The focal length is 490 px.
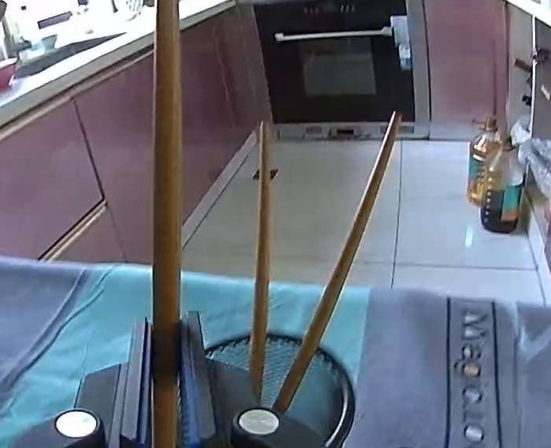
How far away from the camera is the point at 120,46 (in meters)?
1.283

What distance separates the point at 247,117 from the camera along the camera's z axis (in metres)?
2.449

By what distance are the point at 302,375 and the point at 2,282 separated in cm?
36.3

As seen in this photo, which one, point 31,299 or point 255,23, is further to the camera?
point 255,23

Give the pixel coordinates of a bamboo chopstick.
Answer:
(168,109)

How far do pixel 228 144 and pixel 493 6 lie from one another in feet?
4.670

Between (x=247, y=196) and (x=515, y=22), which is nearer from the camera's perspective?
(x=515, y=22)

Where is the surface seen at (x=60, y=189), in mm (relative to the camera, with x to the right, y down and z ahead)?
(-515, -83, 1083)

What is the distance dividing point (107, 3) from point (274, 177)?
3.831ft

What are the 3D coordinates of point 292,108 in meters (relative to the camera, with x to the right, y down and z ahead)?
(0.097, -0.588, 2.453)

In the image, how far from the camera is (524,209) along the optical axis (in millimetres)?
1627

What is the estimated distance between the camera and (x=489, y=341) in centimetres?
31.9

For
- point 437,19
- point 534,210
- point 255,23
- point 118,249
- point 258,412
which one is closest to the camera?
point 258,412

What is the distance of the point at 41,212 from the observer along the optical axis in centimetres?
102.3

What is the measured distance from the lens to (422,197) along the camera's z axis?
6.297ft

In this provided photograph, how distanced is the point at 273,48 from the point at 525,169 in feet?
4.381

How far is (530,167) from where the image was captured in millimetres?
1566

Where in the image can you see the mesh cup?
(322, 376)

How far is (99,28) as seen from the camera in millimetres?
1926
